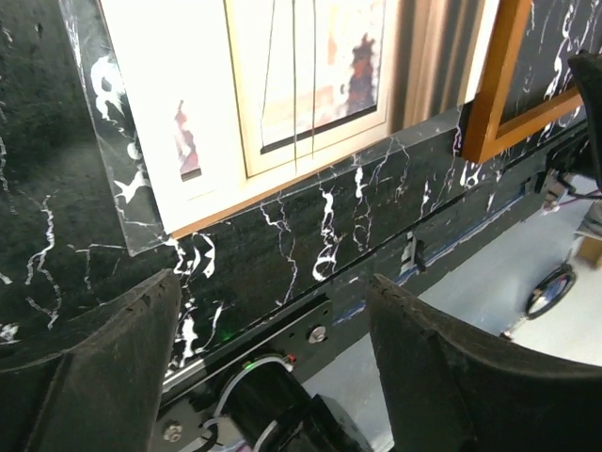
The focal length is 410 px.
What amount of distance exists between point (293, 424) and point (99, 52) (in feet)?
0.811

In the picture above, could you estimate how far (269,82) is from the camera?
22.4 cm

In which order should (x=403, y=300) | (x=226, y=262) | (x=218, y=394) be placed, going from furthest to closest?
(x=218, y=394)
(x=226, y=262)
(x=403, y=300)

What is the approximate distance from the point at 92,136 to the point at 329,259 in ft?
0.726

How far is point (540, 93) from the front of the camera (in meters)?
0.471

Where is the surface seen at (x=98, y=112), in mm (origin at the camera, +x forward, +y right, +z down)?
(179, -92, -51)

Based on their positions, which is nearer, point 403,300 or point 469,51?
point 403,300

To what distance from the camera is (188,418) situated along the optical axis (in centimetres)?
33.3

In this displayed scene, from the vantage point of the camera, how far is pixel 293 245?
31.4cm

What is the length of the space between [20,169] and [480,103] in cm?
36.2

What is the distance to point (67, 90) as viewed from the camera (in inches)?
6.56

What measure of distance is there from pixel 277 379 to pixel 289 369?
2.5cm

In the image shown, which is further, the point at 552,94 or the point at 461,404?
the point at 552,94

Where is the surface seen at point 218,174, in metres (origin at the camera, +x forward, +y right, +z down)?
(0.230, -0.047, -0.029)

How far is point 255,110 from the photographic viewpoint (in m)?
0.226

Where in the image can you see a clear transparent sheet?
(121, 188)

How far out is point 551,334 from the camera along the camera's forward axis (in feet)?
8.547

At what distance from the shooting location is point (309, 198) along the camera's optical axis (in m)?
0.300
